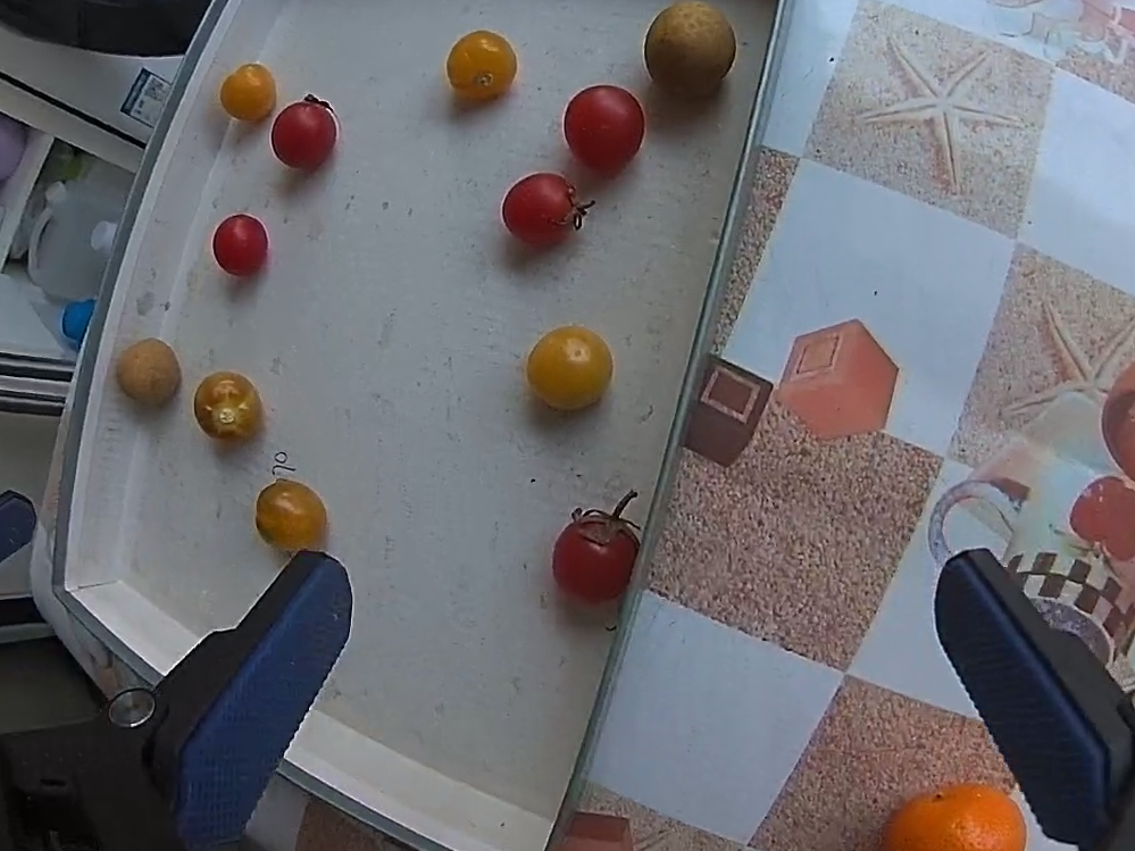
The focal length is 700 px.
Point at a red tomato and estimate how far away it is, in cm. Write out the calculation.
Position in the image: (603, 118)
Edges: (604, 85), (604, 172)
Size in the image = 172 - 85 = 87 px
True size ≈ 2.4 cm
Depth = focal length · true size / size in the image = 700 · 2.4 / 87 = 19.3 cm
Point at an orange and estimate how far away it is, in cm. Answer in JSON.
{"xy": [951, 847], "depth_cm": 12.6}
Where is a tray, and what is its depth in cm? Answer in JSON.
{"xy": [383, 334], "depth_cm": 20.2}
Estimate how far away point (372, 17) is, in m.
0.223
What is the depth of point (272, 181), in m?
0.221
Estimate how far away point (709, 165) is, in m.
0.191
